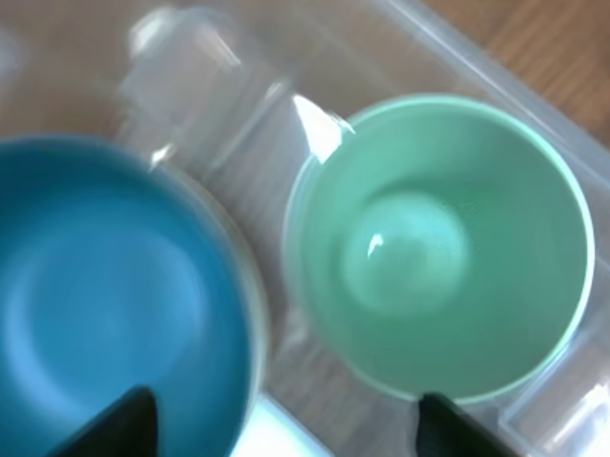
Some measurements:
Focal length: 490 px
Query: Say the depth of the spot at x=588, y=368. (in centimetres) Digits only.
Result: 25.6
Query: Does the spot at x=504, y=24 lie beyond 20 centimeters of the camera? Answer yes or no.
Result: yes
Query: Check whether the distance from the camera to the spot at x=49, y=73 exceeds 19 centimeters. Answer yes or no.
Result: yes
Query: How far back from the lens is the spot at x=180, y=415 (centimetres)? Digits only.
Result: 24.0
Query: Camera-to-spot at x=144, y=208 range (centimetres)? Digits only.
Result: 24.0
